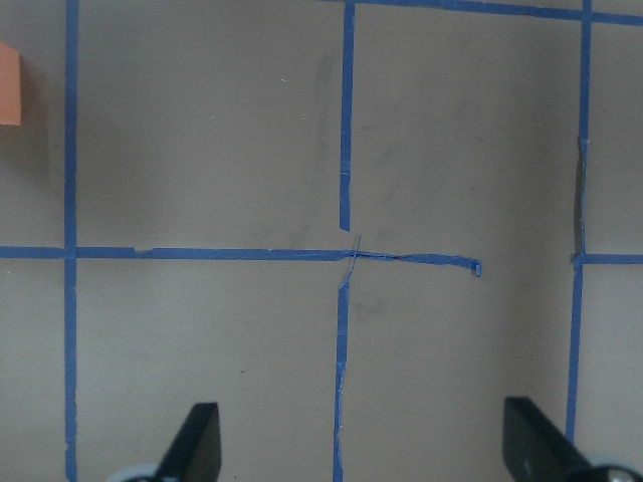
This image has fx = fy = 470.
The orange block: lateral and vertical shift needed to align the TCP, in meters? Tell me briefly. Answer: Roughly 0.275 m to the left and 0.187 m up.
Robot self-check: advance 0.13 m in gripper direction; still short of the orange block? Answer: yes
